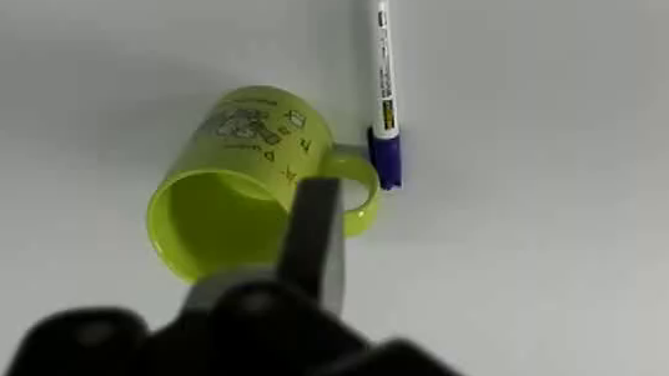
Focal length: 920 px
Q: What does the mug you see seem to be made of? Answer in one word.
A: Ceramic
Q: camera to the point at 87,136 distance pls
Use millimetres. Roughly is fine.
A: About 613 mm
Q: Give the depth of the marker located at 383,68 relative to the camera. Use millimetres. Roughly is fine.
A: About 541 mm
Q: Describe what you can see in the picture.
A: A yellow-green mug with a printed design lies on its side on a pale surface beside a white marker with a purple cap, with dark gripper parts at the bottom edge.
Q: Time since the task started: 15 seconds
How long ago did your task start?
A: 15 seconds ago
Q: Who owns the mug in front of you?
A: Can't tell from a photo.
